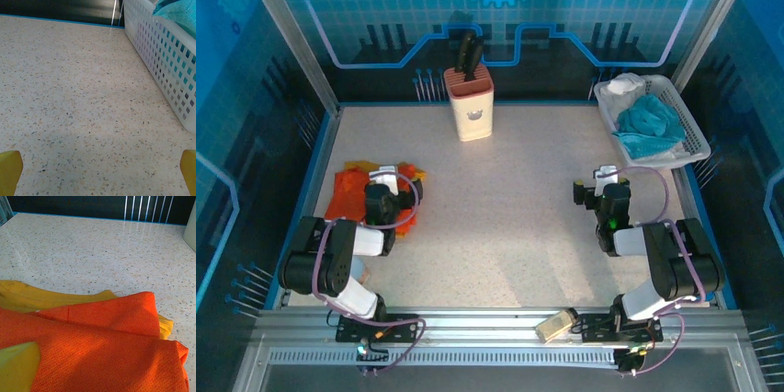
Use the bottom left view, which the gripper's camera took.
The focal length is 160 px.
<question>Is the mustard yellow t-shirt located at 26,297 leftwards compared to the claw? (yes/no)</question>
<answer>Yes</answer>
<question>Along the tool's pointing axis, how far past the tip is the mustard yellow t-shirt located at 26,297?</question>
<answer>The mustard yellow t-shirt located at 26,297 is 10.7 centimeters ahead.</answer>
